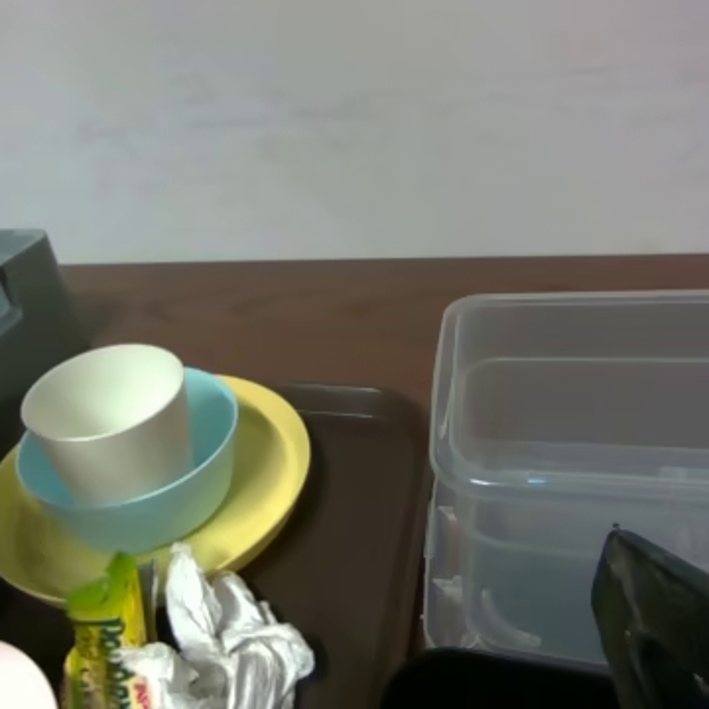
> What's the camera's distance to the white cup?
321 mm
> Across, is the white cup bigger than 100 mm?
No
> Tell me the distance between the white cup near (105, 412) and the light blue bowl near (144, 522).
58 mm
